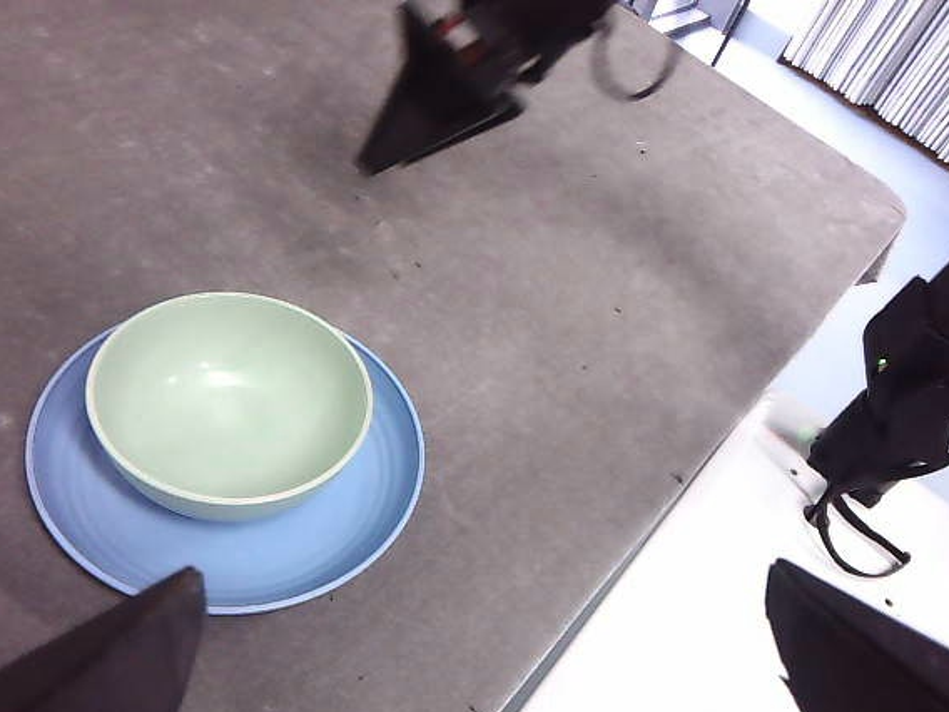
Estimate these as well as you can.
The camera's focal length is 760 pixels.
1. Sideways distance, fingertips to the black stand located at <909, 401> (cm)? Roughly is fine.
26 centimeters right, approximately.
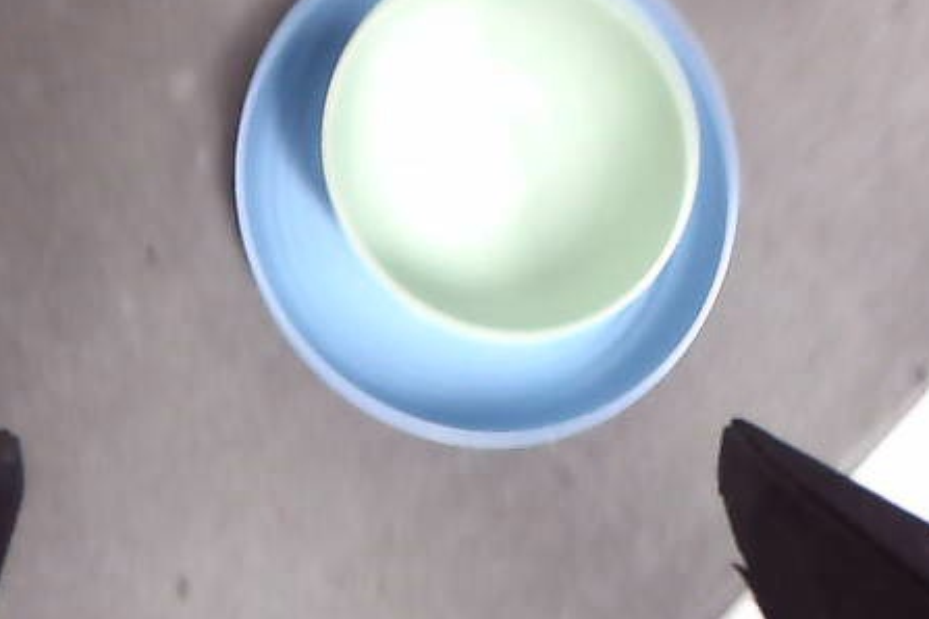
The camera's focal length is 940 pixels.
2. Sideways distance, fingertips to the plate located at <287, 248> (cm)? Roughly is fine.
4 centimeters left, approximately.
